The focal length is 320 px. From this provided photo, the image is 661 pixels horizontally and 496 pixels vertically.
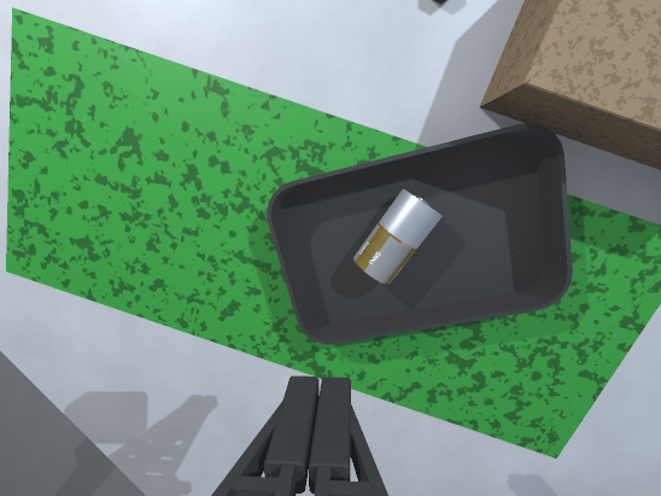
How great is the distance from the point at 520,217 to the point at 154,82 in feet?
0.938

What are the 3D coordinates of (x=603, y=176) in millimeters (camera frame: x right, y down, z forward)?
(192, -50, 218)

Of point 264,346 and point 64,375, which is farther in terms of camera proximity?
point 64,375

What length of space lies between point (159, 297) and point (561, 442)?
37.7cm

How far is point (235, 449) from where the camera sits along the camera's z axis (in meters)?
0.317

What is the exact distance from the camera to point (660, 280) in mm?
230

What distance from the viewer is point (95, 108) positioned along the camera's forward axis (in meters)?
0.248

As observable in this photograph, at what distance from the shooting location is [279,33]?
0.725 feet

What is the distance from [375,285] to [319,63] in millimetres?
168

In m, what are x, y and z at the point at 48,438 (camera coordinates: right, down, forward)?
(-1.112, 0.754, 1.277)

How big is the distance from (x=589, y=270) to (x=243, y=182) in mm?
273

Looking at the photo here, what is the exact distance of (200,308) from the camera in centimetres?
28.1

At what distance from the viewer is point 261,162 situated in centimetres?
24.4

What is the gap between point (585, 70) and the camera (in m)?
0.149

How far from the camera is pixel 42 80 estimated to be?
248 millimetres
